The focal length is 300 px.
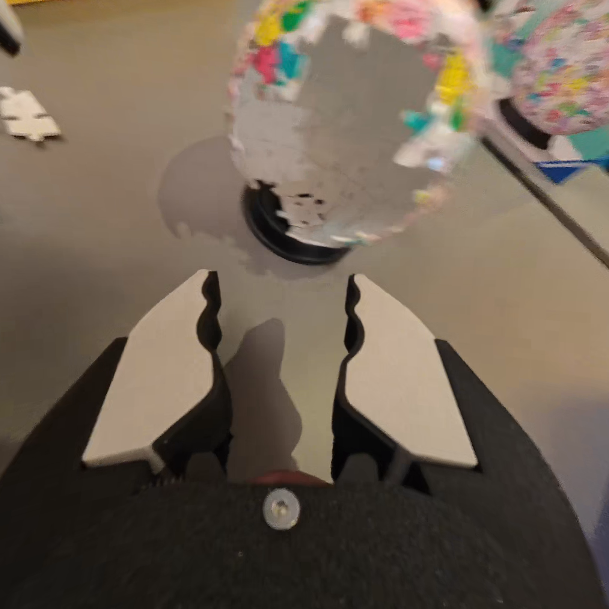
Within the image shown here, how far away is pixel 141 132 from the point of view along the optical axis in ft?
0.671

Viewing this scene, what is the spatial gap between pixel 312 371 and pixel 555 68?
15.62 inches

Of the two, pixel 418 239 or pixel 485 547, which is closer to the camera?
pixel 485 547

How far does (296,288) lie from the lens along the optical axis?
0.651 feet

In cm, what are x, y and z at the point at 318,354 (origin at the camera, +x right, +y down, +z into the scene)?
(0.8, 3.0, 18.6)

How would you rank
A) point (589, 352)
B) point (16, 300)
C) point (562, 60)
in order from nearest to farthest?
point (16, 300)
point (589, 352)
point (562, 60)

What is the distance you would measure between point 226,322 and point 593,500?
0.263m

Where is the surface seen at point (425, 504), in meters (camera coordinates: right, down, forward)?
(0.020, 0.033, 0.052)

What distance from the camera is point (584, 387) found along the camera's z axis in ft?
0.825

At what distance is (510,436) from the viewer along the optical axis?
6.8cm

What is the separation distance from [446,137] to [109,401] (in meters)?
0.143

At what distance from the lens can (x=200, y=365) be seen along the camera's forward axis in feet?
0.256

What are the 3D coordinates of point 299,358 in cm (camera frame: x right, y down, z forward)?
(-0.4, 3.2, 18.1)

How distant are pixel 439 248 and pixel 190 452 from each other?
0.252 metres

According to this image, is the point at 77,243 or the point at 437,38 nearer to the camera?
the point at 437,38

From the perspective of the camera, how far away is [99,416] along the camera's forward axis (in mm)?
64

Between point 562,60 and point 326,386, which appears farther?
point 562,60

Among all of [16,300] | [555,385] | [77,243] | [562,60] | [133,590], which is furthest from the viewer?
[562,60]

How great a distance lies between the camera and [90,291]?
15.4cm

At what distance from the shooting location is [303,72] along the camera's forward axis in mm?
108

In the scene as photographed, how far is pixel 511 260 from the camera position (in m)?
0.286

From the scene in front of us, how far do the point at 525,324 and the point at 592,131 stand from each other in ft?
0.765

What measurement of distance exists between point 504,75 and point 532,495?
1.464ft
